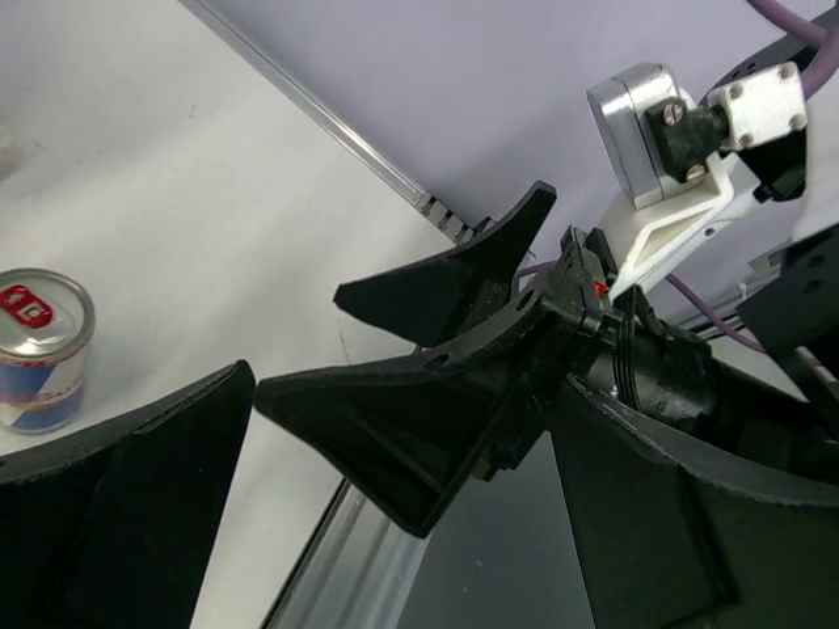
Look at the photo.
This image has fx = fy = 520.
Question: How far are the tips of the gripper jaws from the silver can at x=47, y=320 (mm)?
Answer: 206 mm.

